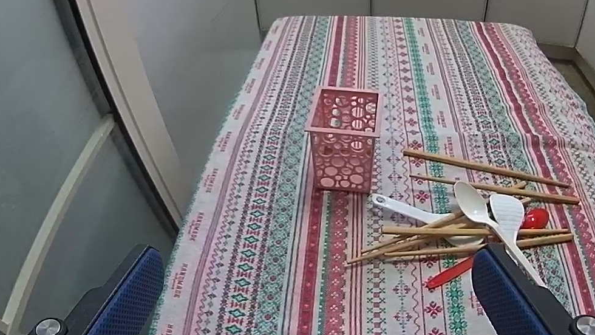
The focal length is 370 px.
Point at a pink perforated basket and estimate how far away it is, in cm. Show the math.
Position in the image: (346, 116)
Opposite edges: (337, 189), (346, 88)
Size in the image = √((346 − 337)² + (189 − 88)²) = 101 px
Real size ≈ 11.9 cm
Depth = focal length × real size / size in the image = 370 × 11.9 / 101 = 43.6 cm
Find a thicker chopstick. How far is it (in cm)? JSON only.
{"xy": [410, 151], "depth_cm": 48.8}
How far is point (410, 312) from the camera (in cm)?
33.6
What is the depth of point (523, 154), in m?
0.477
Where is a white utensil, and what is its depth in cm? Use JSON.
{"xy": [471, 201], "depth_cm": 39.9}
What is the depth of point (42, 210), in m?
0.273
